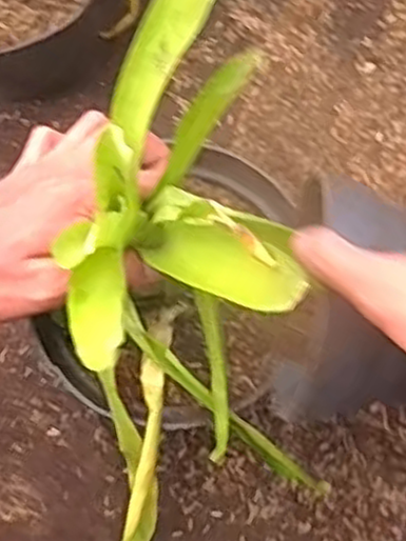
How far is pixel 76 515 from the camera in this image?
1.873ft

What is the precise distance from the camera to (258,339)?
501 mm

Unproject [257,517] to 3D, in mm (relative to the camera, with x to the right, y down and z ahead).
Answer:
(39, 173, 573)

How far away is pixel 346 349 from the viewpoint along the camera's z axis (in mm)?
557

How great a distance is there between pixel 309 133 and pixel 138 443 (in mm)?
283

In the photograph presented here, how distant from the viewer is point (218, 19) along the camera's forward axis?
668 mm

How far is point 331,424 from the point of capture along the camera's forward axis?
564mm

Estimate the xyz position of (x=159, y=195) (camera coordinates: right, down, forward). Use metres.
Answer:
(-0.021, -0.038, 0.393)

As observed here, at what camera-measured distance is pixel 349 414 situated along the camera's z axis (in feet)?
1.828

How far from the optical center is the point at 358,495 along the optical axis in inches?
21.58

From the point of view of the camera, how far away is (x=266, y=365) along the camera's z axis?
0.497m

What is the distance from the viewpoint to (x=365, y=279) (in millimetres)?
299

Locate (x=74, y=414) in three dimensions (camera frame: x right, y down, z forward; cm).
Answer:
(-9.4, 10.4, 59.0)
